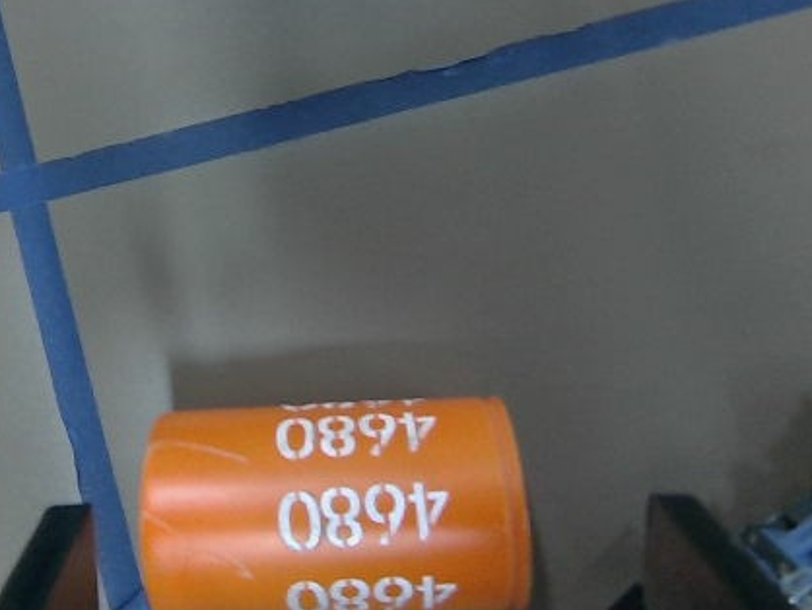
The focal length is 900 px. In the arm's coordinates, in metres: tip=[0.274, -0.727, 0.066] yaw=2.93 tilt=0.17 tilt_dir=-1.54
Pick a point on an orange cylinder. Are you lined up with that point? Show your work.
Orange cylinder: pixel (337, 509)
Where the gripper would land: (359, 481)
Gap right in the picture ~ -0.004 m
Gap up in the picture ~ -0.006 m
Picture right, in the arm's axes = (cos(yaw), sin(yaw)) = (cos(2.93), sin(2.93)) = (-0.978, 0.210)
Picture up, in the arm's axes = (-sin(yaw), cos(yaw)) = (-0.210, -0.978)
Move = gap right * picture right + gap up * picture up = -0.004 * (-0.978, 0.210) + (-0.006) * (-0.210, -0.978) = (0.005, 0.005) m
Goal = tip + move = (0.274, -0.727) + (0.005, 0.005) = (0.279, -0.722) m
Length of the move = sqrt(0.005**2 + 0.005**2) = 0.007 m
Lined up (within 0.02 m)? 0.007 < 0.02, so yes
